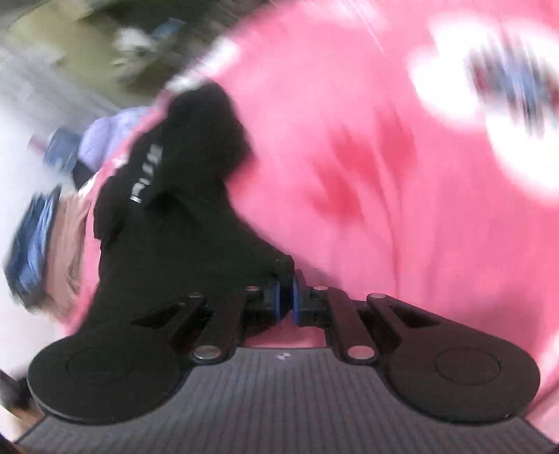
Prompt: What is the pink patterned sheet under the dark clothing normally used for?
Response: It is normally used to cover a bed or other surface.

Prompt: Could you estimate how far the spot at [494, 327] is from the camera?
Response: Roughly 120 millimeters.

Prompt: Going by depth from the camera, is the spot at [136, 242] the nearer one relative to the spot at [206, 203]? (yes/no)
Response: no

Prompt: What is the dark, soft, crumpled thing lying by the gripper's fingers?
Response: It is a black piece of clothing, probably a shirt.

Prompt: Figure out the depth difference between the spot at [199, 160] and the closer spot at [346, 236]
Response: The spot at [199, 160] is farther by 129 millimeters.

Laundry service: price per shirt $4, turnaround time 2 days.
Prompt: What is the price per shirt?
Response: $4

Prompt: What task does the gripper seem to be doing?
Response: Handling or folding clothes

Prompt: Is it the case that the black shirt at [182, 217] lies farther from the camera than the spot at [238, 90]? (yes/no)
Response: no

